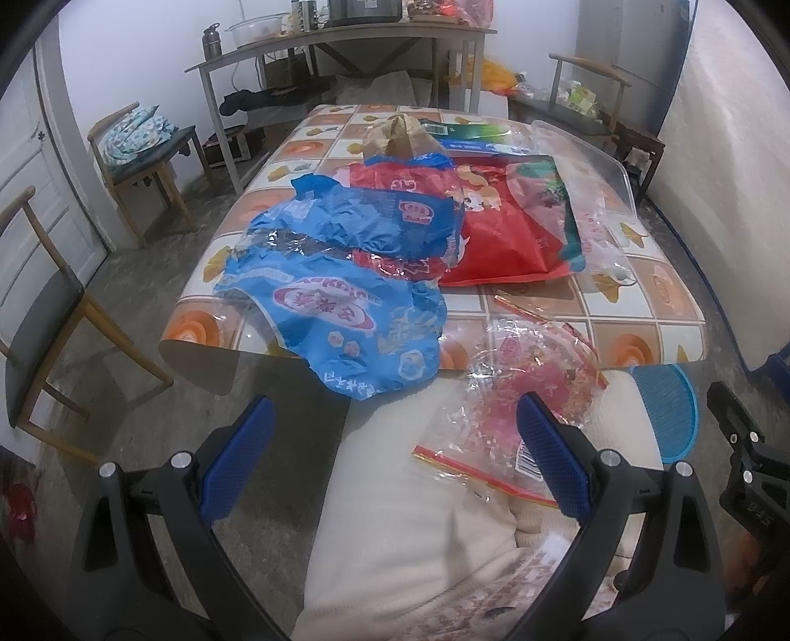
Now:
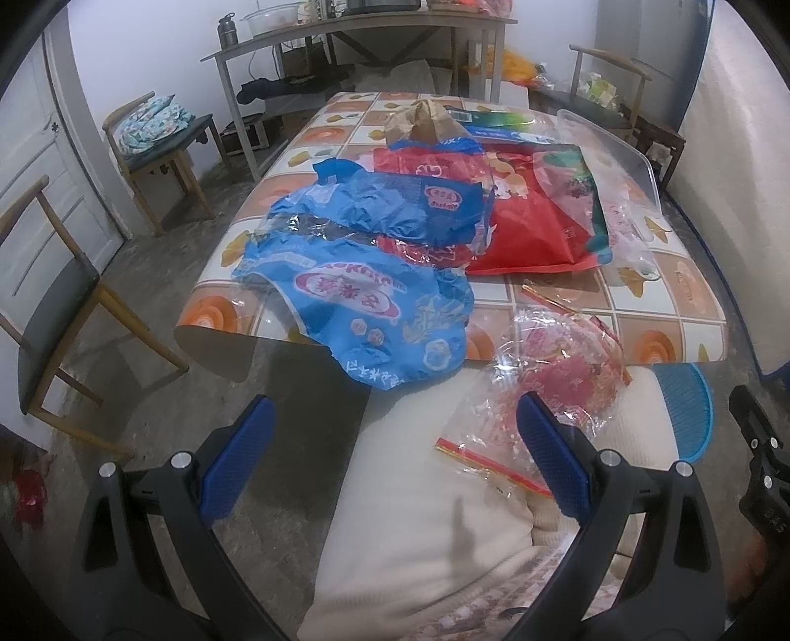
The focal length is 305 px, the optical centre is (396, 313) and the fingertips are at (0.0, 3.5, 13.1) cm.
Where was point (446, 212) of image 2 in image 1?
[419, 226]
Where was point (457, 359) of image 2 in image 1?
[431, 369]
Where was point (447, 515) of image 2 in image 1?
[427, 520]
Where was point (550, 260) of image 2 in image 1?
[523, 270]
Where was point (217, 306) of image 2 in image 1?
[199, 321]
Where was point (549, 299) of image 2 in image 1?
[522, 308]
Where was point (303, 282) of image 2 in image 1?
[281, 297]
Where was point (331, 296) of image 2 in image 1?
[308, 310]
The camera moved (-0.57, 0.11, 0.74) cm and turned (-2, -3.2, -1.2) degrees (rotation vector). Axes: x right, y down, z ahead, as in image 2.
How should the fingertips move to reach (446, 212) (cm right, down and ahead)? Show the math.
Match in image 1: (419, 226)
Lens distortion: small
With the camera's turn undone = (419, 226) rotated by (2, 3.2, 1.2) degrees = (439, 214)
Parallax in x = 439 - 446 = -7 px, too small to triangulate
Estimated depth ≈ 23.5 cm
Right of the camera ≈ 4.0 cm
Down from the camera ≈ -8.2 cm
From the fingertips = (right, down, depth) - fingertips = (4.0, -8.2, 23.5) - (0.0, 3.5, 13.1) = (4.0, -11.7, 10.4) cm
Between the fingers? no
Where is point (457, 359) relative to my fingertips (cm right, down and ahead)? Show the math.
Match in image 1: (431, 369)
Lens distortion: small
With the camera's turn undone = (431, 369) rotated by (2, 3.2, 1.2) degrees = (447, 359)
Parallax in x = 447 - 457 = -10 px
Pixels from centre = 447 - 396 = 51 px
Depth = (focal length · move right - pixels from centre · move ahead) / parallax = (305 · (-0.57) - 51 · 0.74) / (-10) = (-173.85 - 37.74) / (-10) = -211.59 / (-10) = 21.2 cm
Right of the camera = (x - centre x) · depth / focal length = (457 - 396) · 21.2 / 305 = 4.2 cm
Down from the camera = (y - centre y) · depth / focal length = (359 - 313) · 21.2 / 305 = 3.2 cm
From the fingertips = (right, down, depth) - fingertips = (4.2, 3.2, 21.2) - (0.0, 3.5, 13.1) = (4.2, -0.3, 8.1) cm
Between the fingers? no
